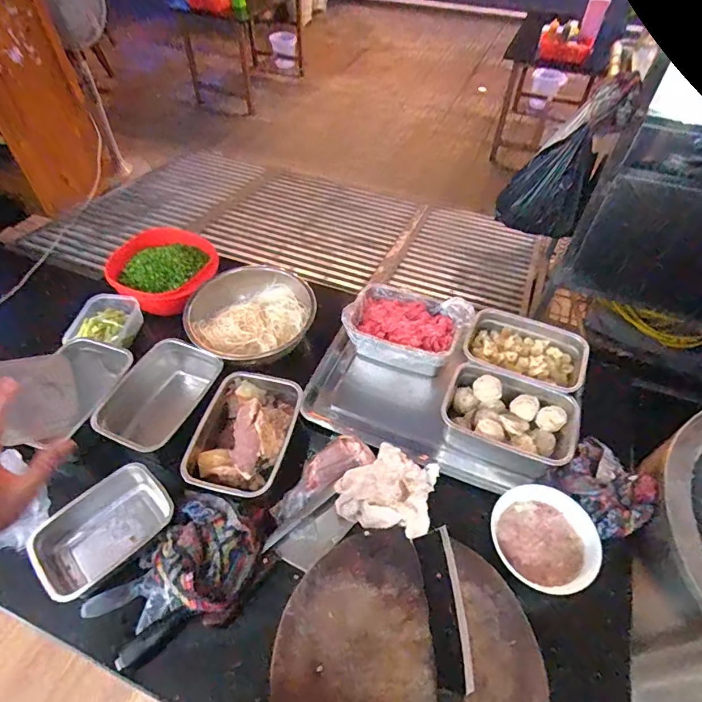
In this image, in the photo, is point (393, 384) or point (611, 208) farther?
point (611, 208)

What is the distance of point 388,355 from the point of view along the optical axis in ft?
2.755

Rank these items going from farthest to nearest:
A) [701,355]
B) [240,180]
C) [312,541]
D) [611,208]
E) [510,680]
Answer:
1. [240,180]
2. [701,355]
3. [611,208]
4. [312,541]
5. [510,680]

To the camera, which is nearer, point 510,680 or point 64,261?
point 510,680

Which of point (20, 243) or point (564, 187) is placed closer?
point (564, 187)

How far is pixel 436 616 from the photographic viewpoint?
59.3cm

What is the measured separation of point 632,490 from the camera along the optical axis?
682mm

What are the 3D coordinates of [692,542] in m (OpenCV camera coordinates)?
(0.455, 0.256, 0.600)

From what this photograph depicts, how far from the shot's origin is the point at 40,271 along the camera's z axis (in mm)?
1982

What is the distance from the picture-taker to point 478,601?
0.605m

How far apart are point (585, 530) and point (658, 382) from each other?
1.382m

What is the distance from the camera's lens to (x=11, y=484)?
1.496 ft

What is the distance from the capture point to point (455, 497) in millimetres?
726

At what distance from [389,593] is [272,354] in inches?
16.93

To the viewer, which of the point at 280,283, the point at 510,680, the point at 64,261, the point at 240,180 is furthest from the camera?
the point at 240,180

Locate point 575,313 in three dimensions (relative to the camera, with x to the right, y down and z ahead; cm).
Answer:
(104.0, -17.2, 208.5)

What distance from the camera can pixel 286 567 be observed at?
65.8 centimetres

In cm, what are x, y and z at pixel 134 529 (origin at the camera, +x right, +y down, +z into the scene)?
(-34.0, 27.9, 70.6)

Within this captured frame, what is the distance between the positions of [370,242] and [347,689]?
2.146 m

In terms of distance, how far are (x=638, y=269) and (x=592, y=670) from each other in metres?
1.391

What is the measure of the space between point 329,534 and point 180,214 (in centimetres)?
216.6

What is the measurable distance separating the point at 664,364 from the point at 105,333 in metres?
1.870

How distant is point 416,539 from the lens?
65.3cm
